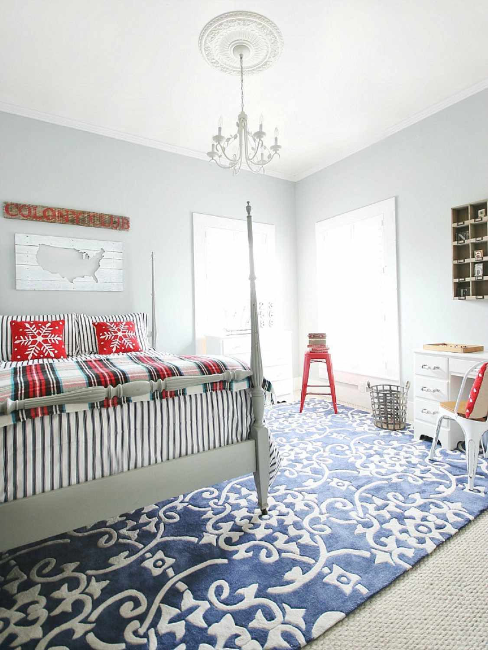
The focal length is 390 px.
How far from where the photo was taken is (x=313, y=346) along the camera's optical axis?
4.06m

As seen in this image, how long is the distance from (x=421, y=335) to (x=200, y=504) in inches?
99.5

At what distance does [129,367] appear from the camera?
6.02 feet

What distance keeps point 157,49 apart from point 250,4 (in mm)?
702

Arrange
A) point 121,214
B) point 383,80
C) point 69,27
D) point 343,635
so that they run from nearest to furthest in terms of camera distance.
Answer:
point 343,635 < point 69,27 < point 383,80 < point 121,214

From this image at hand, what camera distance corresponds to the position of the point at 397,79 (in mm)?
2980

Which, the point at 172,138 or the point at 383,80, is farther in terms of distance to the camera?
the point at 172,138

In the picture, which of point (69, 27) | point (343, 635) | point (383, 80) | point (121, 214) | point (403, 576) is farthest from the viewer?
point (121, 214)

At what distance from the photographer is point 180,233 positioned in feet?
13.6

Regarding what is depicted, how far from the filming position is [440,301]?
3.42 meters

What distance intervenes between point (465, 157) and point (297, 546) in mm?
3174

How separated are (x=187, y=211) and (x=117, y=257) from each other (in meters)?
0.93

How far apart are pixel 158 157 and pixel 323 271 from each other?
7.29 ft

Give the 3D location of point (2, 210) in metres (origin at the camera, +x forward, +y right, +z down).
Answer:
(3.28, -2.02, -0.96)

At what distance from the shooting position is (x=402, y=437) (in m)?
3.14

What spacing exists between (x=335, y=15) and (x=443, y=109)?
59.8 inches

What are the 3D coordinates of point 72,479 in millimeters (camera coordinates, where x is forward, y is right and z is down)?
(1514, -663, 596)

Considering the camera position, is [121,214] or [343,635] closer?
[343,635]

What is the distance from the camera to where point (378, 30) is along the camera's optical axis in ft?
8.06

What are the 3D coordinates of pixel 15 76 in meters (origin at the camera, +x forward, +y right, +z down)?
(2.90, -1.69, -1.84)

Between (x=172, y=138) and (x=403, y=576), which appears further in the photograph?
(x=172, y=138)

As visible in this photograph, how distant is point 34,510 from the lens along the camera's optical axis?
1416 mm

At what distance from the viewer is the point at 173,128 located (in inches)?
146
